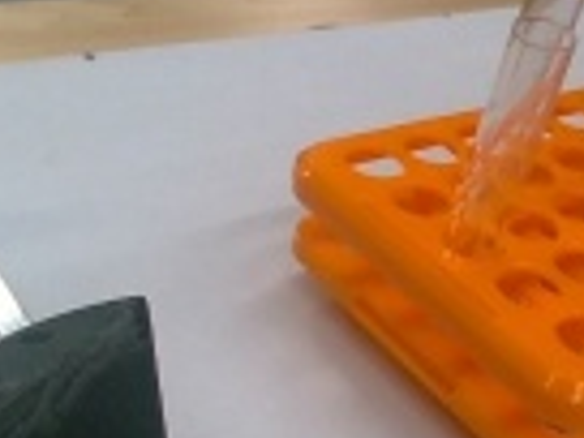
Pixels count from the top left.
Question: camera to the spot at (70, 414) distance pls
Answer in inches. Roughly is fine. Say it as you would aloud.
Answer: Three inches.

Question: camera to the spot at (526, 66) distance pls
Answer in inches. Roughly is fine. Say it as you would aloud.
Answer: Eight inches.

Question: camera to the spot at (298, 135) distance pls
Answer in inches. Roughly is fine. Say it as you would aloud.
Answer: Fifteen inches.

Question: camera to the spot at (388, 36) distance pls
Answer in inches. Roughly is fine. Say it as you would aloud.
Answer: Nineteen inches.

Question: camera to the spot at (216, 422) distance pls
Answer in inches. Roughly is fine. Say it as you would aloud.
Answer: Ten inches.

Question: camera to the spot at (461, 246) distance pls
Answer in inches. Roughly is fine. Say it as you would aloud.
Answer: Ten inches.

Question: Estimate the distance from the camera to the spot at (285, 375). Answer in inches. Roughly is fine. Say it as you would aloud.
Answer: Eleven inches.

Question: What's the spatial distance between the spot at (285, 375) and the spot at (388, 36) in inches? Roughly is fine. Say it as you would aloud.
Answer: Ten inches.

